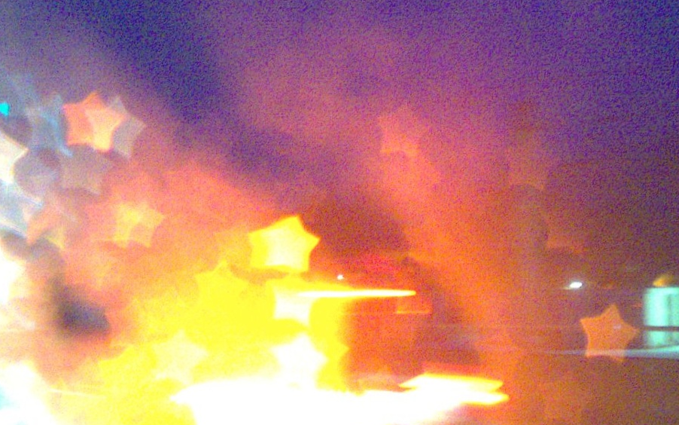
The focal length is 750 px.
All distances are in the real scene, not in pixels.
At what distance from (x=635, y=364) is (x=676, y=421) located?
654 mm

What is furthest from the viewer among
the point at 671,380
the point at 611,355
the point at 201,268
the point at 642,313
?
the point at 642,313

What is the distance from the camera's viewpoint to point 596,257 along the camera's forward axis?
147ft

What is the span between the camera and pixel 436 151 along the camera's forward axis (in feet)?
39.6

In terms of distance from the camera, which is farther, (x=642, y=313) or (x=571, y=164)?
(x=642, y=313)

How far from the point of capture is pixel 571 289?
46582mm

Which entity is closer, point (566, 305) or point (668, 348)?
point (668, 348)

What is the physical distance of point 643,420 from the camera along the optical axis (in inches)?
279

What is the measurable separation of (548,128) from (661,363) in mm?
8580

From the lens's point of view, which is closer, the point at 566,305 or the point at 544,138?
the point at 544,138

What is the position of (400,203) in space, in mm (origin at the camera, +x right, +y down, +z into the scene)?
(5244, -745, 64309)

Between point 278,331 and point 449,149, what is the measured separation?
31.9 ft

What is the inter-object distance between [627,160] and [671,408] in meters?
7.96

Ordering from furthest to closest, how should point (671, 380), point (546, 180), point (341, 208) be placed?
point (341, 208), point (546, 180), point (671, 380)

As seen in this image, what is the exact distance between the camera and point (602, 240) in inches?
1895

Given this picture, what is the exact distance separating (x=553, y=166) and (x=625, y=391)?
8.19 metres

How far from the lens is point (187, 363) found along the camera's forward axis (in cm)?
459

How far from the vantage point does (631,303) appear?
3595cm

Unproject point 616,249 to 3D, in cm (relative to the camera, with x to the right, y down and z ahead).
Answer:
(1641, 214, 4446)

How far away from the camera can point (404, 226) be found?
61951mm

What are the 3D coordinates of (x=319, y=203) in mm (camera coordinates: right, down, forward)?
(-1763, -692, 67055)

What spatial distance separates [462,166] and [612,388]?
585 cm

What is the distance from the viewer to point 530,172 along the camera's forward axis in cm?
1523
